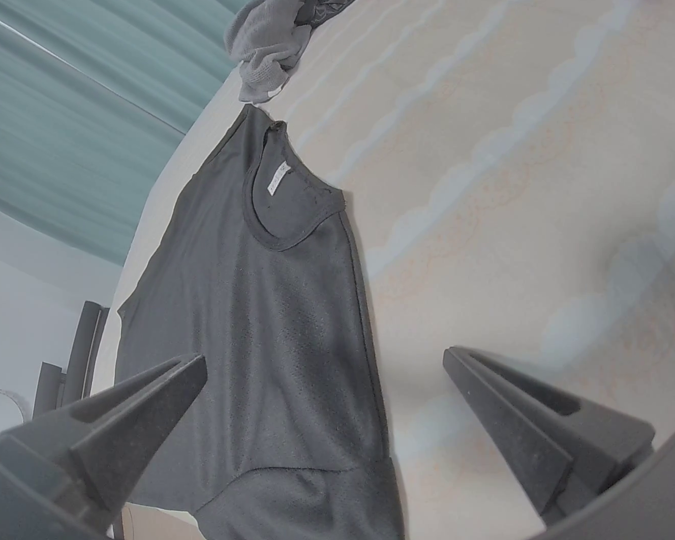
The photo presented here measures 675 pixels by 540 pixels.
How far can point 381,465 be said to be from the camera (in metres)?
0.10

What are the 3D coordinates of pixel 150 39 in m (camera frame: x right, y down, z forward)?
(-1.034, -1.238, 0.889)

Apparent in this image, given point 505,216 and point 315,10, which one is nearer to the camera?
point 505,216

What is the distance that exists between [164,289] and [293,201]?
0.29 meters

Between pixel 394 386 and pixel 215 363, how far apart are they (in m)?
0.15

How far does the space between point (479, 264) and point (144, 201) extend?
235.4 cm

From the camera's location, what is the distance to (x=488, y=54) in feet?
0.38

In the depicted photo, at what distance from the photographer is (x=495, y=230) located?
98 mm

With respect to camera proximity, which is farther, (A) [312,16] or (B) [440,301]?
(A) [312,16]

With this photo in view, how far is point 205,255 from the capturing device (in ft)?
0.91

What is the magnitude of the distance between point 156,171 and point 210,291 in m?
1.92

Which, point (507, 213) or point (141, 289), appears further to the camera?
point (141, 289)

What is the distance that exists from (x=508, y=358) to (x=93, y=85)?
2089 millimetres

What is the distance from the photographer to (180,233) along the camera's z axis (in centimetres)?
38.2

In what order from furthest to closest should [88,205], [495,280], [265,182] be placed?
[88,205] → [265,182] → [495,280]

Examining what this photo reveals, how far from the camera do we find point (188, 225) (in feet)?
1.20

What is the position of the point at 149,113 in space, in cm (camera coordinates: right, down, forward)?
(-119.6, -95.3, 123.0)

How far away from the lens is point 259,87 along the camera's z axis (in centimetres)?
32.3

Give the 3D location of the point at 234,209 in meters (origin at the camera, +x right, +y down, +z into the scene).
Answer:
(-0.111, -0.063, 0.264)

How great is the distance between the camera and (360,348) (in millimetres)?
121

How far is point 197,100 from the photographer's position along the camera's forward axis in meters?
1.27

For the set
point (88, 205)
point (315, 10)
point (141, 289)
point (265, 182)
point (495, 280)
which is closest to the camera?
point (495, 280)

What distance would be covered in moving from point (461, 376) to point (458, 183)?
0.08 m
